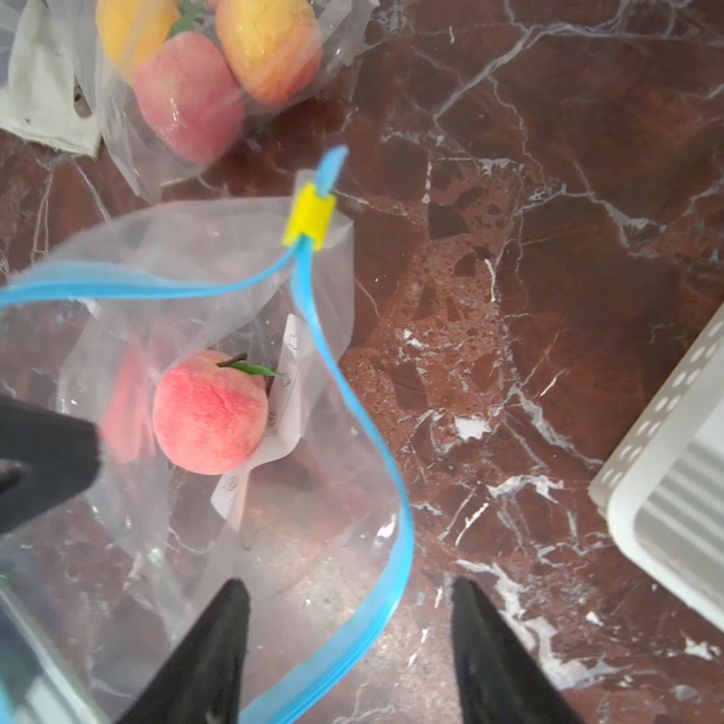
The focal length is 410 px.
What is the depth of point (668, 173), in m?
0.242
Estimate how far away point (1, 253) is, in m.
0.403
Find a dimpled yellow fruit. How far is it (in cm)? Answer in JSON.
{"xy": [136, 23], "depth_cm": 29.5}
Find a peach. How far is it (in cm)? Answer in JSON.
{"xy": [209, 415], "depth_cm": 24.0}
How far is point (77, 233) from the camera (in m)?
0.376
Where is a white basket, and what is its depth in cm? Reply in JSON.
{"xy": [723, 489], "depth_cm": 21.9}
